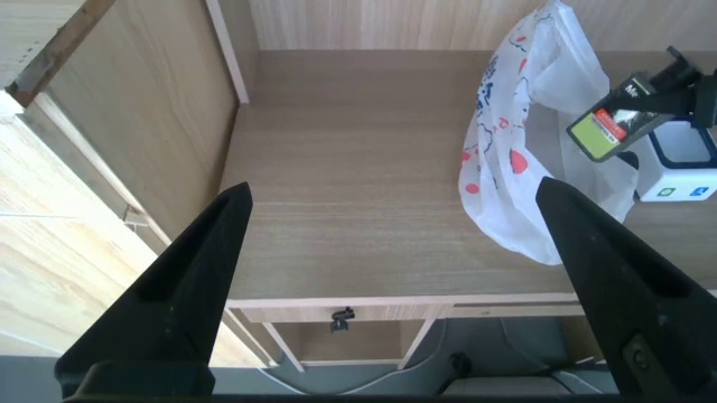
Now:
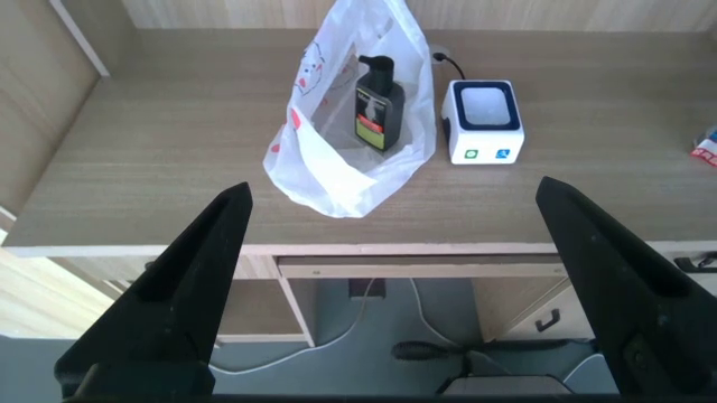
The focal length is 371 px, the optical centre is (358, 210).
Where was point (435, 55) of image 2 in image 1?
hidden
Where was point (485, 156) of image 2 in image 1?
[680, 193]
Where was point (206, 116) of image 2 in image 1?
[366, 149]
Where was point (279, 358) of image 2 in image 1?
[370, 381]
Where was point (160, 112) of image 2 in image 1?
[315, 143]
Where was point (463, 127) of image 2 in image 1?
[665, 165]
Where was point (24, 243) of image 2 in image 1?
hidden
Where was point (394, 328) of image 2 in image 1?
[481, 348]
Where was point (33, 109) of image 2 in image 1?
[200, 145]
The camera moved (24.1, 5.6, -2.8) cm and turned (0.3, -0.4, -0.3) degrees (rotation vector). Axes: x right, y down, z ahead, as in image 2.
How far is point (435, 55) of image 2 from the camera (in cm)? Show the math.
In image 1: hidden, so can't triangulate
Depth by eye ≈ 63.6 cm
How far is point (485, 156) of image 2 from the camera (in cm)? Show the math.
In image 1: (680, 193)
Lens distortion: small
With the camera's turn undone = (680, 193) rotated by (-0.3, 0.4, 0.3) degrees = (685, 197)
Parallax in x = 685 - 485 = 200 px
Pixels from centre = 685 - 358 = 327 px
Depth = (focal length * move right - pixels from centre * move ahead) / parallax = (371 * 24.1 - 327 * (-2.8)) / 200 = (8941.1 - (-915.6)) / 200 = 9856.7 / 200 = 49.3 cm
